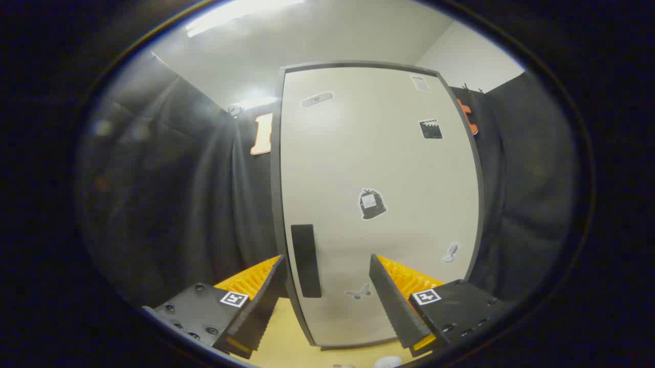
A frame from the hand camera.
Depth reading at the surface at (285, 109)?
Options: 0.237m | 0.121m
0.237m

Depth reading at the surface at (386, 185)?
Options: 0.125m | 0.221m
0.221m

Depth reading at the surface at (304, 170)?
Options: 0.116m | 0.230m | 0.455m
0.230m

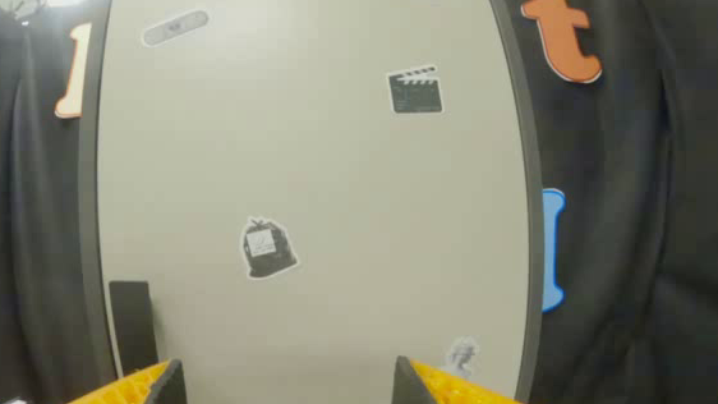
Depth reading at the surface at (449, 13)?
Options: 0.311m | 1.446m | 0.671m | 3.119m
0.311m

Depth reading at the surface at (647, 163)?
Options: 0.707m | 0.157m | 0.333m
0.707m

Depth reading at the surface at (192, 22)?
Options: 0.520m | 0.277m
0.277m

